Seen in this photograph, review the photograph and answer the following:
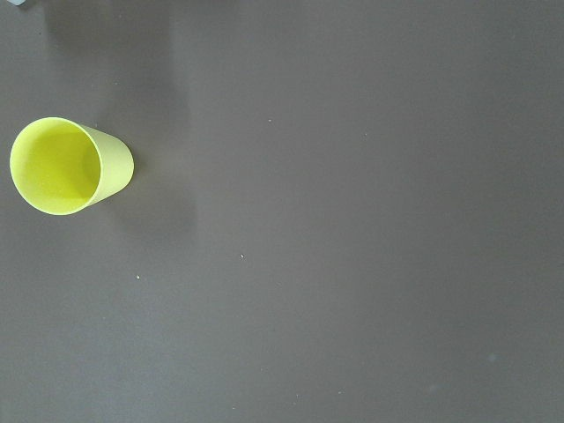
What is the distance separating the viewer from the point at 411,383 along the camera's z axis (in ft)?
1.33

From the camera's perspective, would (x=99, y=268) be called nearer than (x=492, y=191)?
No

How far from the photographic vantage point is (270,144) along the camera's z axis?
0.38 m

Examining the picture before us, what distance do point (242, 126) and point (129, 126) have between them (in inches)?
4.25

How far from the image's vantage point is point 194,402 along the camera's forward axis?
0.42 meters

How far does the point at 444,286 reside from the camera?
15.33 inches

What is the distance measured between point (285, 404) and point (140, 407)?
0.501 ft

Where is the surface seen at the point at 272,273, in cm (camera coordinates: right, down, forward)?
(-0.9, 5.8, 39.8)

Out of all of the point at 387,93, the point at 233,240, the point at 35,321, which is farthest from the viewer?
the point at 35,321

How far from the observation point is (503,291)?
386 millimetres

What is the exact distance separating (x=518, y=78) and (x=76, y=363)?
19.99 inches

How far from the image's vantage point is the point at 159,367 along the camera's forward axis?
1.380ft

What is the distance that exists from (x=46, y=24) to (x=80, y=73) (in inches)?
2.14

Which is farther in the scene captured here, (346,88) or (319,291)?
(319,291)

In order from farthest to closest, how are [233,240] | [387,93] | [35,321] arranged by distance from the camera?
[35,321]
[233,240]
[387,93]

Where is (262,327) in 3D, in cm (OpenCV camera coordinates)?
(-2.0, 11.3, 40.7)

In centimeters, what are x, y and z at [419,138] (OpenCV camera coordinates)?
(12.3, -6.8, 37.1)

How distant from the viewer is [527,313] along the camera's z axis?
388 millimetres

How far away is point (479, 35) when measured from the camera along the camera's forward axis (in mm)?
355

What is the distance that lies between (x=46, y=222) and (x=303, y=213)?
25.5 cm

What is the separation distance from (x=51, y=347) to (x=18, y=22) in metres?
0.32

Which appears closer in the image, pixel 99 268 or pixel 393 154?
pixel 393 154

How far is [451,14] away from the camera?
0.35 m
